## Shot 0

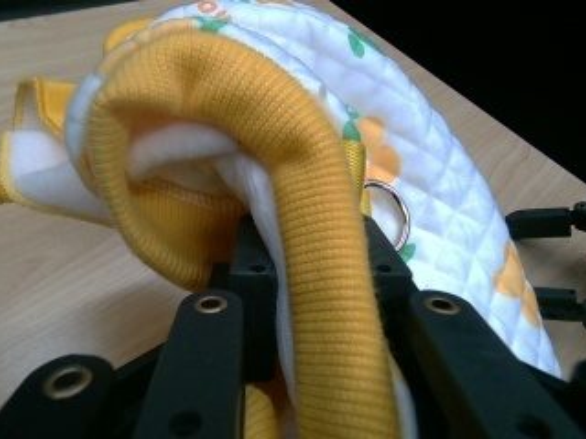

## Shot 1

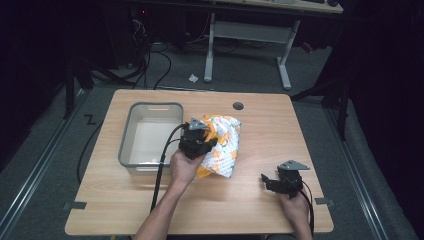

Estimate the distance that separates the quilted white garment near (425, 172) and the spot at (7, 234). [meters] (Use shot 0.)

I'd say 0.222 m.

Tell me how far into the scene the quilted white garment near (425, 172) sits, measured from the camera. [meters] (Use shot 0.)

Its depth is about 0.121 m.

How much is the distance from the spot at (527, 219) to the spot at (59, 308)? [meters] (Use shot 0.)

0.315 m

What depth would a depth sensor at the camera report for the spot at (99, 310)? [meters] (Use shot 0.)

It's 0.203 m away.

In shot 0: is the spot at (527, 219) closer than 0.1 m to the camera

no

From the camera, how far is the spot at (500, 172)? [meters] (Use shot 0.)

About 0.371 m from the camera.

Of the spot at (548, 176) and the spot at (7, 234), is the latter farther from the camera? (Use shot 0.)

no

